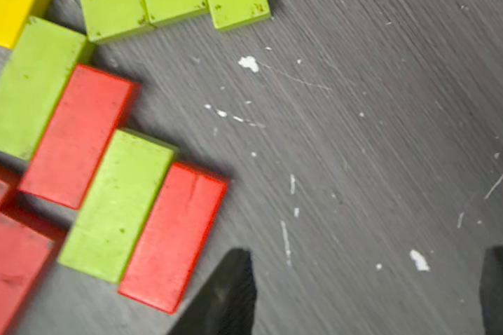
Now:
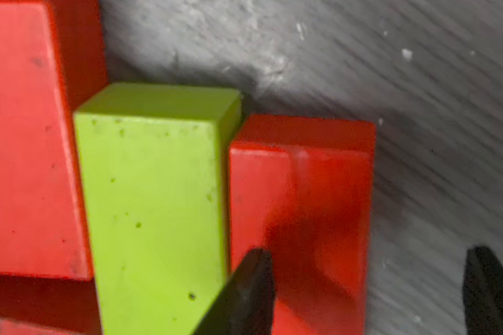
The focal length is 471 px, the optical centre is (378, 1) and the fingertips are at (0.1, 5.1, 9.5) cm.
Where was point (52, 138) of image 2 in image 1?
[100, 136]
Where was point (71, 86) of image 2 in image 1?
[118, 119]
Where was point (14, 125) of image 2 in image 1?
[87, 126]
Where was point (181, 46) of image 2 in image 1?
[163, 121]
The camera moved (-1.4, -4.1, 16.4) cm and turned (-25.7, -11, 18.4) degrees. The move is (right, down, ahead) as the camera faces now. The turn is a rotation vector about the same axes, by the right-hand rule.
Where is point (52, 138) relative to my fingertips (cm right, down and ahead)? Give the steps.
In image 1: (100, 136)
Lens distortion: small
Without the rotation = (100, 136) rotated by (25.7, 11, -18.4) degrees = (238, -22)
Shift in x = 238 - 52 = 186 px
Pixels from centre = 238 - 378 = -140 px
Depth = (focal length * move right - pixels from centre * move ahead) / shift = (471 * (-1.4) - (-140) * 16.4) / 186 = (-659.4 - (-2296)) / 186 = 1636.6 / 186 = 8.8 cm
Right of the camera: about -6.1 cm
Down from the camera: about 2.4 cm
From the fingertips = (right, down, depth) - fingertips = (-6.1, 2.4, 8.8) - (0.1, 5.1, 9.5) = (-6.2, -2.7, -0.7) cm
Between the fingers? no
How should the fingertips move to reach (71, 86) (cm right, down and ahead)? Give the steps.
In image 1: (118, 119)
Lens distortion: small
Without the rotation = (118, 119) rotated by (25.7, 11, -18.4) degrees = (245, -39)
Shift in x = 245 - 71 = 174 px
Pixels from centre = 245 - 378 = -133 px
Depth = (focal length * move right - pixels from centre * move ahead) / shift = (471 * (-1.4) - (-133) * 16.4) / 174 = (-659.4 - (-2181.2)) / 174 = 1521.8 / 174 = 8.7 cm
Right of the camera = (x - centre x) * depth / focal length = (71 - 378) * 8.7 / 471 = -5.7 cm
Down from the camera = (y - centre y) * depth / focal length = (86 - 1) * 8.7 / 471 = 1.6 cm
From the fingertips = (right, down, depth) - fingertips = (-5.7, 1.6, 8.7) - (0.1, 5.1, 9.5) = (-5.8, -3.5, -0.8) cm
Between the fingers? no
